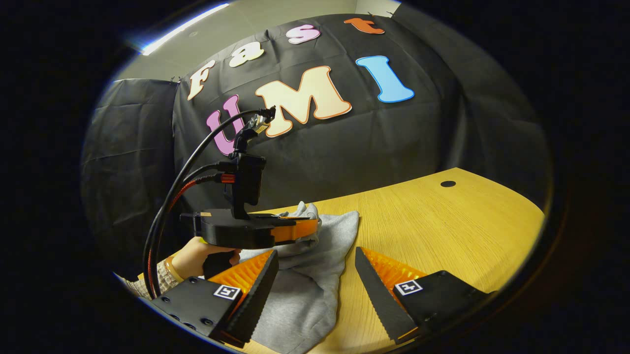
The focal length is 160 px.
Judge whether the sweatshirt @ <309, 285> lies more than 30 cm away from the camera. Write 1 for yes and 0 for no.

0

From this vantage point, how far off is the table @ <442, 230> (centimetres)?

21.8

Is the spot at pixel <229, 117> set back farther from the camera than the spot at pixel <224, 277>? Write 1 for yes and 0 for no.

1

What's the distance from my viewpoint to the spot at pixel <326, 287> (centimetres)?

18.4

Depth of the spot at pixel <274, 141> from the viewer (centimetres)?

65.0

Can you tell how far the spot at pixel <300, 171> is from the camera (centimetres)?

66.2

